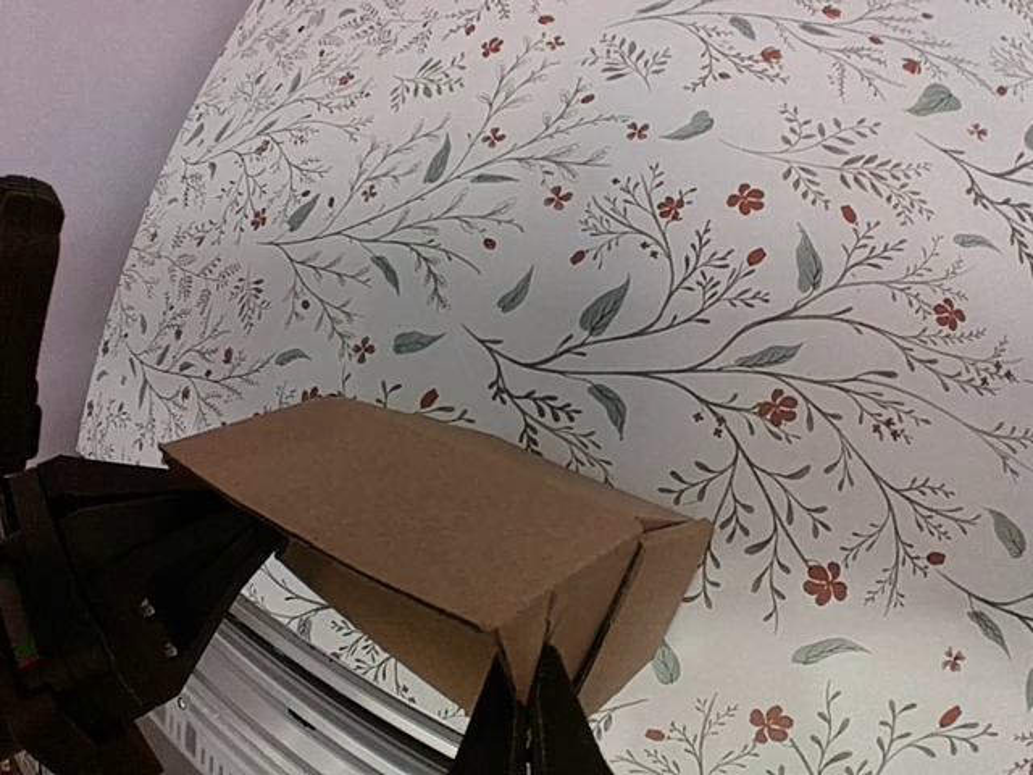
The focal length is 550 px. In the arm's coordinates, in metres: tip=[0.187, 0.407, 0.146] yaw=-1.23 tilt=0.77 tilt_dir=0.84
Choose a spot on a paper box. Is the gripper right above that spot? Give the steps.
Paper box: pixel (460, 548)
Going straight down, the gripper lands at: (662, 577)
Gap right in the picture: about -0.003 m
Gap up in the picture: about 0.024 m
Picture right, in the arm's axes = (cos(yaw), sin(yaw)) = (cos(-1.23), sin(-1.23)) = (0.334, -0.942)
Picture up, in the arm's axes = (-sin(yaw), cos(yaw)) = (0.942, 0.334)
Move = gap right * picture right + gap up * picture up = -0.003 * (0.334, -0.942) + 0.024 * (0.942, 0.334) = (0.022, 0.011) m
Goal = tip + move = (0.187, 0.407) + (0.022, 0.011) = (0.209, 0.418) m
Length of the move = sqrt(0.022^2 + 0.011^2) = 0.025 m
Lined up (within 0.02 m)? 0.025 >= 0.02, so no
